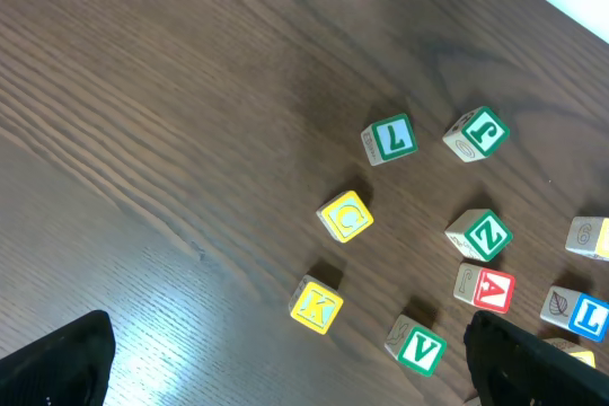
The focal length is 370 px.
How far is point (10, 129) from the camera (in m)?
0.290
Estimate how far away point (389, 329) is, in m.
0.304
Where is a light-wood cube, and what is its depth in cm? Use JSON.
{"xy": [601, 237], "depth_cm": 28.7}
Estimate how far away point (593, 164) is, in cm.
32.1
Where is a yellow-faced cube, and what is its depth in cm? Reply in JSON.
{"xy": [345, 215], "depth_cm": 27.5}
